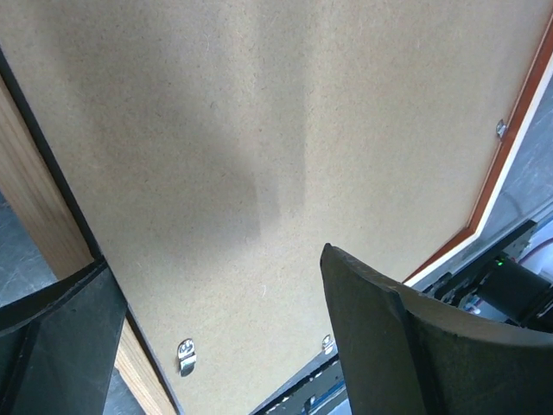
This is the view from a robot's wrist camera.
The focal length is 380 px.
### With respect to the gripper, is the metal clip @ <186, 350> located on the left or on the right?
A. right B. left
B. left

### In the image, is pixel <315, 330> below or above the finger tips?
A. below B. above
A. below

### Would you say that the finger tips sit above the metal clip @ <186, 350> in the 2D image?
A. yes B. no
A. yes

